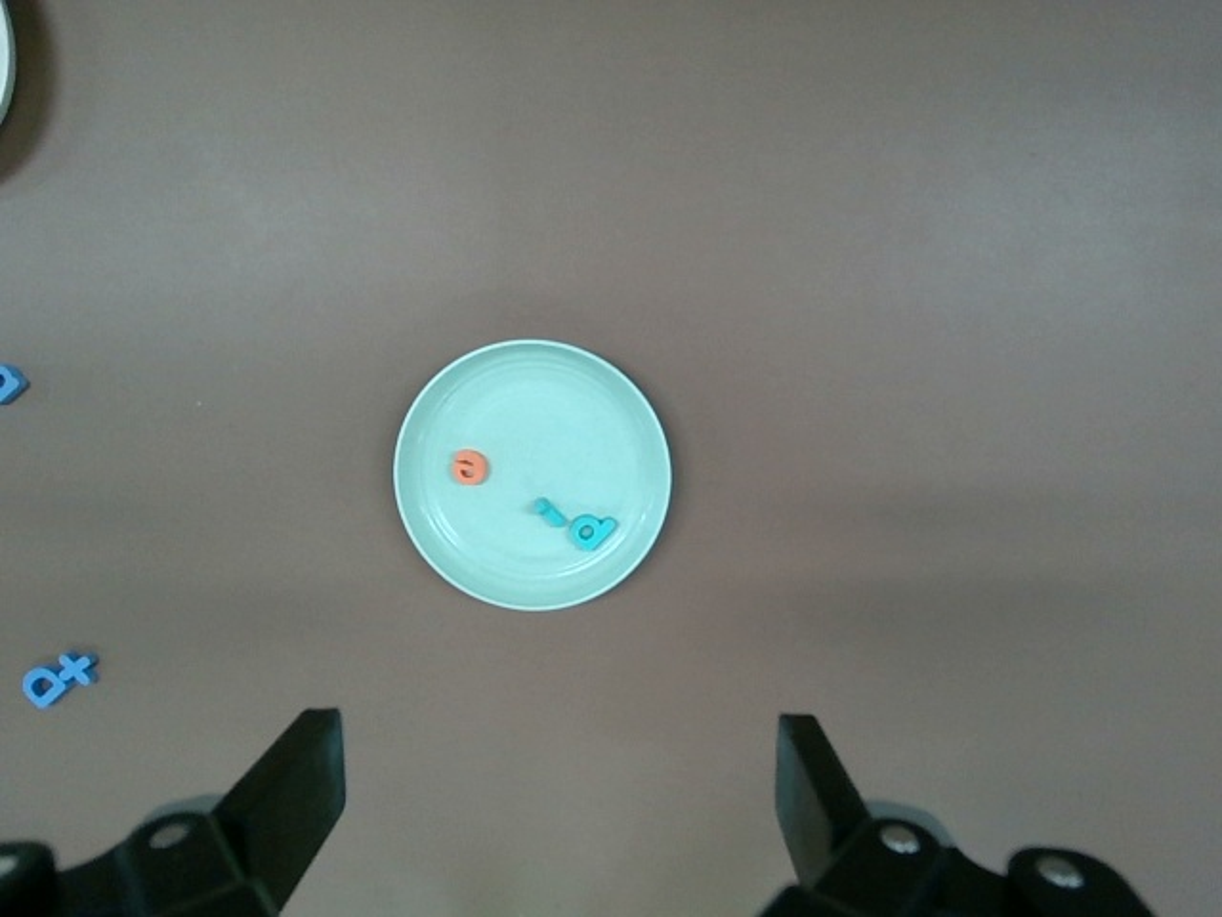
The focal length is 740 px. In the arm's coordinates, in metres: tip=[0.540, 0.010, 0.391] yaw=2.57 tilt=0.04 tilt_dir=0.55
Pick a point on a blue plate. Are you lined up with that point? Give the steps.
Blue plate: at (566, 514)
Where the gripper would land: (605, 463)
Offset right in the picture ≈ -0.029 m
Offset up in the picture ≈ -0.039 m
Picture right, in the arm's axes = (cos(yaw), sin(yaw)) = (cos(2.57), sin(2.57)) = (-0.841, 0.541)
Picture up, in the arm's axes = (-sin(yaw), cos(yaw)) = (-0.541, -0.841)
Move = offset right * picture right + offset up * picture up = -0.029 * (-0.841, 0.541) + (-0.039) * (-0.541, -0.841) = (0.045, 0.017) m
New position = tip + move = (0.540, 0.010) + (0.045, 0.017) = (0.585, 0.027) m
Length of the move = sqrt(0.045^2 + 0.017^2) = 0.048 m
Lined up (within 0.02 m)? 0.048 >= 0.02, so no
